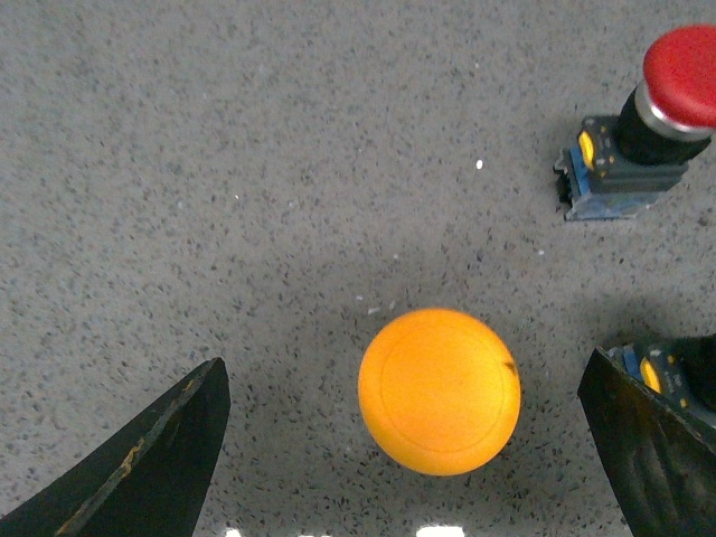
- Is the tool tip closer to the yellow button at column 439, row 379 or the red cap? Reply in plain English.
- Closer one's the yellow button.
